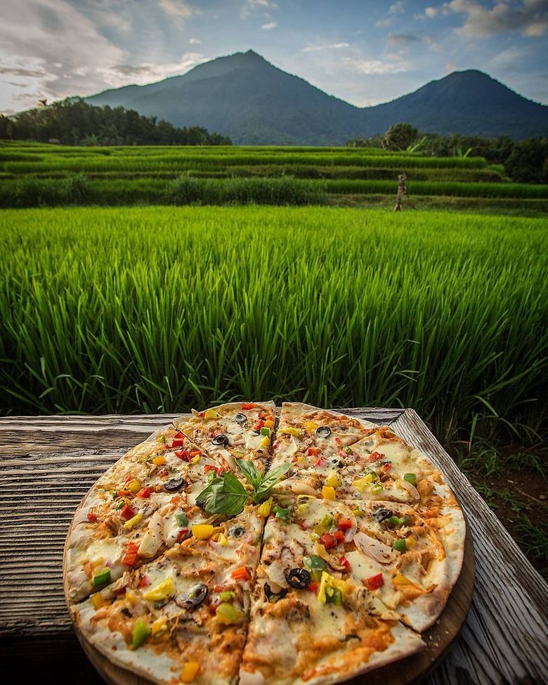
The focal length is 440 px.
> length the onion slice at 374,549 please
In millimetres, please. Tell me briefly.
Around 35 millimetres long.
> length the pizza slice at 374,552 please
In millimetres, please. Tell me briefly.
Around 149 millimetres long.
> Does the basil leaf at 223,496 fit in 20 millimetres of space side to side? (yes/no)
no
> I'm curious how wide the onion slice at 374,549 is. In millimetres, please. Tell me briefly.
14 millimetres or so.
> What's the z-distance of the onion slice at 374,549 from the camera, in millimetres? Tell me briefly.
I'd say 336 millimetres.
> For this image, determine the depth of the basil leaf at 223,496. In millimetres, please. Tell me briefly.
Depth: 349 millimetres.
